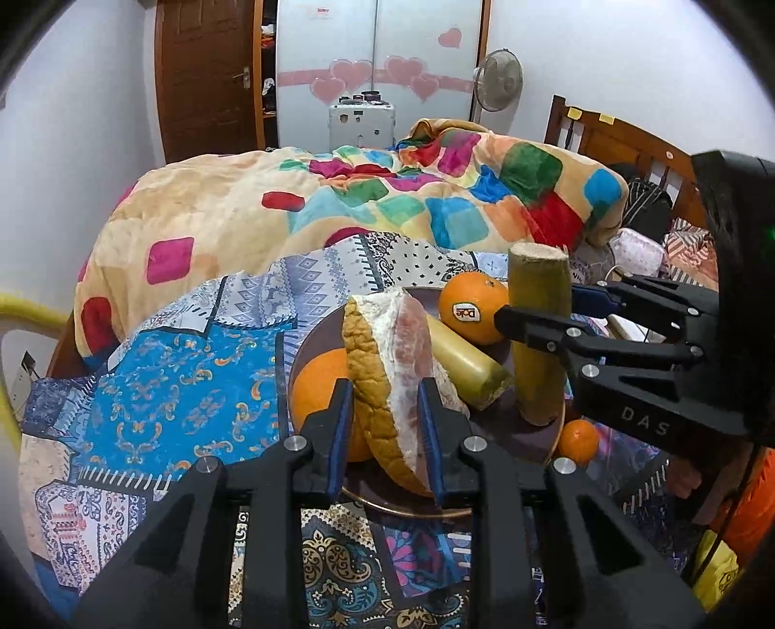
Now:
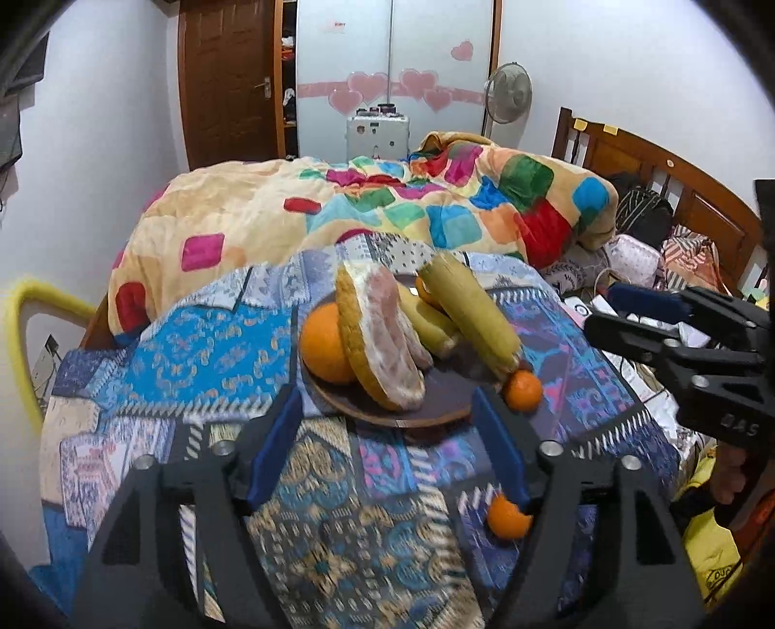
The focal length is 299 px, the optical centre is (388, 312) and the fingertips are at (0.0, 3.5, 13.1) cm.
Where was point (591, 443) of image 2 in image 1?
[641, 489]
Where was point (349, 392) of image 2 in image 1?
[365, 469]
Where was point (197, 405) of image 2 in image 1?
[168, 480]
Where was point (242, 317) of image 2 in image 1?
[213, 353]
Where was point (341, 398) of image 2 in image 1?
[355, 484]
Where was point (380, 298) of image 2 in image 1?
[413, 352]
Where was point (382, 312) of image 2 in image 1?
[416, 374]
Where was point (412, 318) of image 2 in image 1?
[446, 363]
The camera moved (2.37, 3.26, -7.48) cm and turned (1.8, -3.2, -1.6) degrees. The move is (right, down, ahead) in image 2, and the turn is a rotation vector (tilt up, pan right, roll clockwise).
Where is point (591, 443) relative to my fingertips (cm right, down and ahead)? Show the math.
In image 1: (641, 489)
Lens distortion: too large to triangulate
Estimated depth ≈ 19.3 cm
Right of the camera ≈ 17.4 cm
Down from the camera ≈ 11.3 cm
From the fingertips = (right, down, depth) − fingertips = (17.4, 11.3, 19.3) − (0.0, 3.5, 13.1) = (17.4, 7.8, 6.2) cm
Between the fingers? no
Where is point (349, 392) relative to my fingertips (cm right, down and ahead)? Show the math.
In image 1: (365, 469)
Lens distortion: too large to triangulate
Estimated depth ≈ 22.8 cm
Right of the camera ≈ -3.1 cm
Down from the camera ≈ 6.3 cm
From the fingertips = (right, down, depth) − fingertips = (-3.1, 6.3, 22.8) − (0.0, 3.5, 13.1) = (-3.1, 2.8, 9.7) cm
Between the fingers? no
